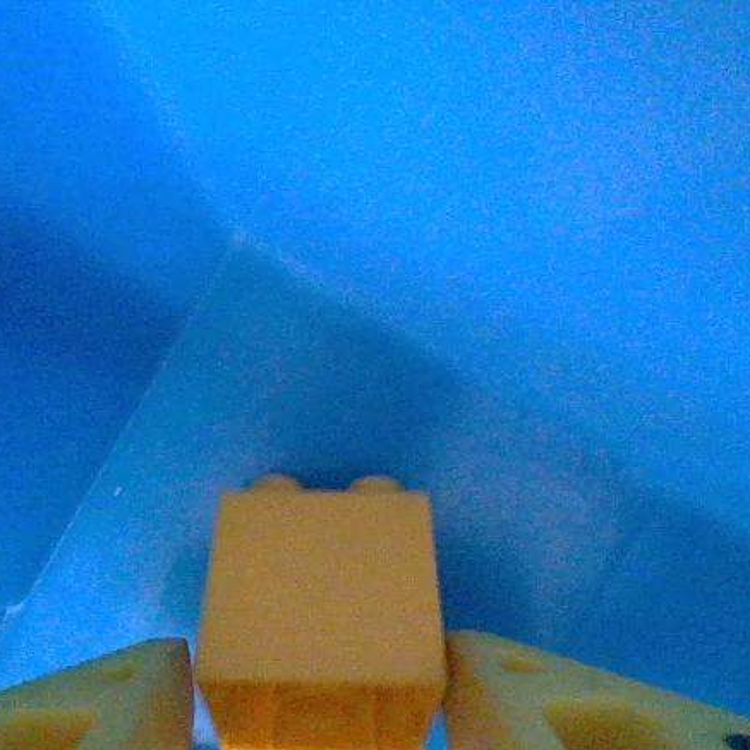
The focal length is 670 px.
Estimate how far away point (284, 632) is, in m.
0.087
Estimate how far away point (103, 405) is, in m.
0.108
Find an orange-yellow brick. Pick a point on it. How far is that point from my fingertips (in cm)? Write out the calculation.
Where the fingertips would meet: pixel (318, 666), depth ≈ 9.3 cm
Orange-yellow brick: pixel (321, 610), depth ≈ 8.8 cm
Forward = object depth − fingertip depth = 8.8 − 9.3 = -0.5 cm
Right of the fingertips ≈ 0.0 cm
Down from the fingertips ≈ -0.9 cm
Total distance = √(forward² + right² + down²) = √((-0.5)² + 0.0² + (-0.9)²) = 1.0 cm
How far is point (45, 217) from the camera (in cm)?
8.0
